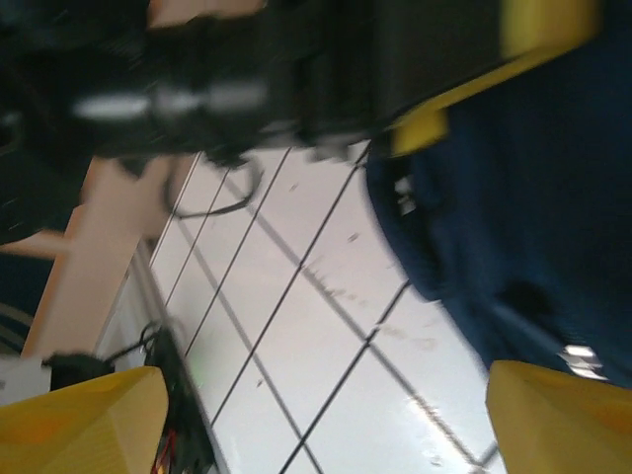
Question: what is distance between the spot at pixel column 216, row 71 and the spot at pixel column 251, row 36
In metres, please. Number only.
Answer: 0.017

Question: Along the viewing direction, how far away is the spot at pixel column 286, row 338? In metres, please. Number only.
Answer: 0.342

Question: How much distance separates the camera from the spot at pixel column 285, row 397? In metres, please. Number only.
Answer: 0.328

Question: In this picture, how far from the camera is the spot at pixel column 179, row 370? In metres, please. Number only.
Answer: 0.458

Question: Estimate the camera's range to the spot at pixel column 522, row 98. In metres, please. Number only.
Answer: 0.164

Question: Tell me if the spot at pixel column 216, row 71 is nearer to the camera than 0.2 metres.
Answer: Yes.

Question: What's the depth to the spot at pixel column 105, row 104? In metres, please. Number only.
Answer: 0.153

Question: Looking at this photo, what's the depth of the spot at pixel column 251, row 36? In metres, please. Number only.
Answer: 0.134

